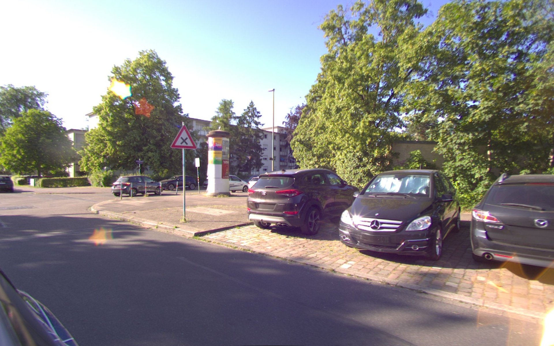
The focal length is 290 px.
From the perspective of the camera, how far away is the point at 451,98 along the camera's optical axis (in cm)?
1002

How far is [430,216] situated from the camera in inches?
194

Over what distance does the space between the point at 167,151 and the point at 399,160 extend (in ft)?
96.1

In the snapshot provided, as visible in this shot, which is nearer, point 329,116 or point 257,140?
point 329,116

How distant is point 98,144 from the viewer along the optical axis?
36.0 metres

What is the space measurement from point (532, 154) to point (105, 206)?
17.4 meters

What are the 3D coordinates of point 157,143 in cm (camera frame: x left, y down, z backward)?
(1434, -347, -3600)

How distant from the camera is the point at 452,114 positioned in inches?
350

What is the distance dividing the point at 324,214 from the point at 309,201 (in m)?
0.85

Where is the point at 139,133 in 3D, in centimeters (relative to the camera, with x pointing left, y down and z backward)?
(1644, -466, -3553)

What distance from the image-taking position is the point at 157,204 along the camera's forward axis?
14.1 meters

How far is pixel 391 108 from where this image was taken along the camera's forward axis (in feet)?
43.8

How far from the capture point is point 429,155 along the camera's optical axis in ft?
39.8

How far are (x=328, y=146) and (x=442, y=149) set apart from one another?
23.1ft

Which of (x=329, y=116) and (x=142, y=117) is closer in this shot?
(x=329, y=116)

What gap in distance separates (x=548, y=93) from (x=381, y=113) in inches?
214

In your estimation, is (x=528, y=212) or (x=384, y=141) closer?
(x=528, y=212)

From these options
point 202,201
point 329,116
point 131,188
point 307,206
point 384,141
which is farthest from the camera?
point 131,188

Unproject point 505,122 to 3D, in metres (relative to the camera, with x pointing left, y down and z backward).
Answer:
(-7.01, -1.44, -8.65)

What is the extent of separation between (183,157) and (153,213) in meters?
28.1

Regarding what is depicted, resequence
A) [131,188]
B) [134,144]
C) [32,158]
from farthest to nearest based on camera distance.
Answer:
[32,158]
[134,144]
[131,188]

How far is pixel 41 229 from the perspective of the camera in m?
8.18

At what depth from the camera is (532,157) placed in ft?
32.8
